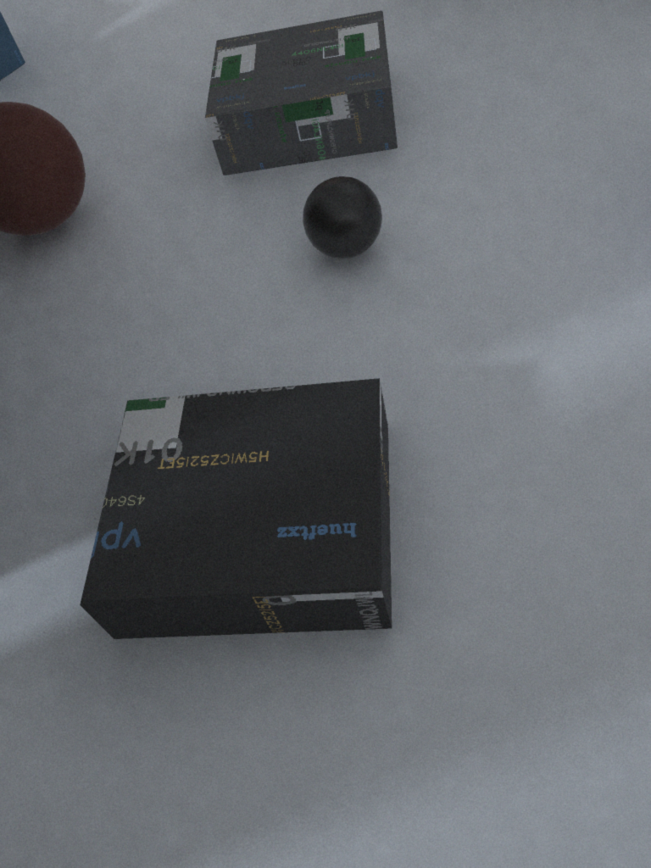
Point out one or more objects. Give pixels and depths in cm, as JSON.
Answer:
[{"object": "ball", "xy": [342, 217], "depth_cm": 30.1}]

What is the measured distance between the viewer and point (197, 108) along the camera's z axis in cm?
41.6

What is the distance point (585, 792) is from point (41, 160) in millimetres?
307

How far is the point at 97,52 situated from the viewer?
0.47 meters

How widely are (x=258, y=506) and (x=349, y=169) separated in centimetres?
19.7

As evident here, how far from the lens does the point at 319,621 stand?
22.4 centimetres

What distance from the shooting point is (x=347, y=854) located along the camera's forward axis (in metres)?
0.20

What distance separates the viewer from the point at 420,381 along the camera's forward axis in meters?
0.28

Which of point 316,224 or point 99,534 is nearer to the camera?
point 99,534

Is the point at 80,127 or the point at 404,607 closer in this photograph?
the point at 404,607

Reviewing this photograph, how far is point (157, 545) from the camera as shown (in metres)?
0.23

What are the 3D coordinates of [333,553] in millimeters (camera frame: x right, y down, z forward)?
(2, 32, 215)

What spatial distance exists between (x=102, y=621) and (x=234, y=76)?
0.26m

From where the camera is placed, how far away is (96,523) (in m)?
0.27

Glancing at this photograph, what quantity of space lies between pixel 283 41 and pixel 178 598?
28.4 centimetres

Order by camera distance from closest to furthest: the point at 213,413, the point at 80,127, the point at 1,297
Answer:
the point at 213,413
the point at 1,297
the point at 80,127

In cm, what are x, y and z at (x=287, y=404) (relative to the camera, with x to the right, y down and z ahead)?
(-1.2, -0.9, 25.0)

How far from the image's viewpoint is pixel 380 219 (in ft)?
1.02
